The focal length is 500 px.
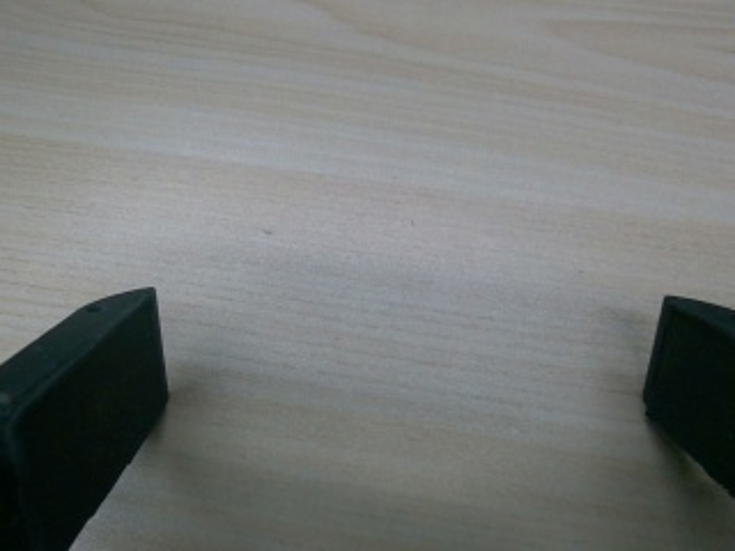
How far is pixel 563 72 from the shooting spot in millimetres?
192

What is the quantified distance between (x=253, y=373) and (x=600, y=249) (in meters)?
0.110

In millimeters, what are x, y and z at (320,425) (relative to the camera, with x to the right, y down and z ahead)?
(-12, 38, 127)

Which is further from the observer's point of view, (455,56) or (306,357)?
(455,56)

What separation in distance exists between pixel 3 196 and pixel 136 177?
4.2 centimetres

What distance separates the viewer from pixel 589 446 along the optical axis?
0.127 m

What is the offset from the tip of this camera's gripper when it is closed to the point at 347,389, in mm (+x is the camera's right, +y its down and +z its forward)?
(-12, 23, 19)

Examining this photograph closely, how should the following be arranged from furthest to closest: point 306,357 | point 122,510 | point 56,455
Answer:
point 306,357
point 122,510
point 56,455

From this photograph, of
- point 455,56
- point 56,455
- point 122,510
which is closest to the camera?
point 56,455

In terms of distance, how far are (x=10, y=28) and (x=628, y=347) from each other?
253 millimetres

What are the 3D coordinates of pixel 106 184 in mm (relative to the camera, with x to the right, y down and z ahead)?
(-84, -29, 159)

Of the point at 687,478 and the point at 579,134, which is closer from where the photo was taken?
the point at 687,478

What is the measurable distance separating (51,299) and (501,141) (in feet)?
0.496

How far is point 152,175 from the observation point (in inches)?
6.35

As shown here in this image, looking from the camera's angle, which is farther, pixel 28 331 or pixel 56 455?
pixel 28 331

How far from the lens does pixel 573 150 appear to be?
17.3cm

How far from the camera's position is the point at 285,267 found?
0.148m

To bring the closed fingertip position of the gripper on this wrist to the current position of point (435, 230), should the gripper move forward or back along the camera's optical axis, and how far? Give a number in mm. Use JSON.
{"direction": "forward", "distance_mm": 43}

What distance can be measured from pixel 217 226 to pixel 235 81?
0.064m

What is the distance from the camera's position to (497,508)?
0.119 meters

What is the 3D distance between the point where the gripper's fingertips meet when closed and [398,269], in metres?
0.037

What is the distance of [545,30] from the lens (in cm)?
20.4

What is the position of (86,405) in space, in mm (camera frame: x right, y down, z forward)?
(-42, 19, 73)

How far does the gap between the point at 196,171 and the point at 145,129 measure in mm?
27

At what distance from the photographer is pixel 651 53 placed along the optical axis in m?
0.199

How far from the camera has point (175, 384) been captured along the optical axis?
0.132 meters

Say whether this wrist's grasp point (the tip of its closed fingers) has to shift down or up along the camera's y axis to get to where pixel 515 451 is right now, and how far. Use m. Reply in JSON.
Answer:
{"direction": "down", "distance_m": 0.037}
